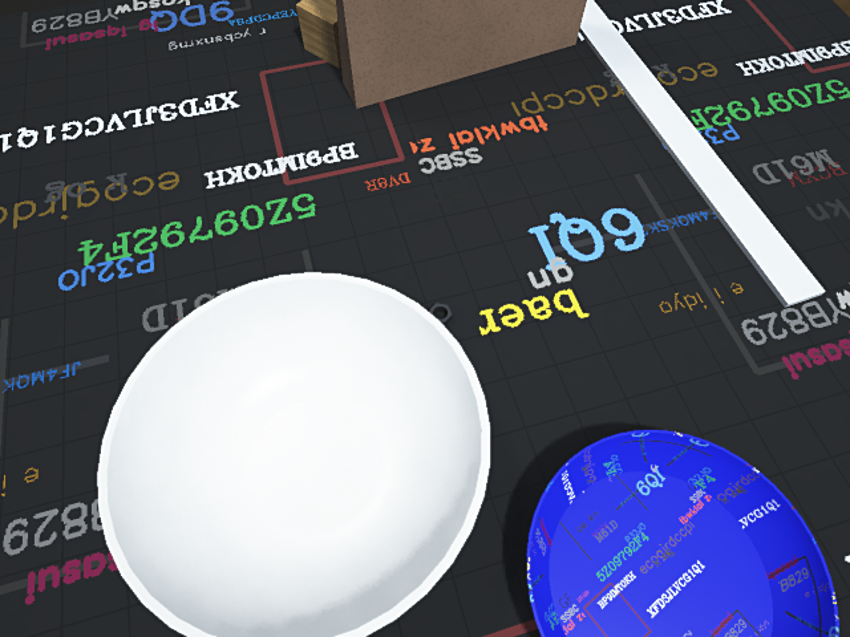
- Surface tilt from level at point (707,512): 0 degrees
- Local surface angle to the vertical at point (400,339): 32 degrees
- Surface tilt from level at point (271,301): 67 degrees
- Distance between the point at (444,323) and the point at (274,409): 8.4 cm
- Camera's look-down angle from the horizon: 61 degrees
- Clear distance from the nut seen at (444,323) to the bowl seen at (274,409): 2.8 cm
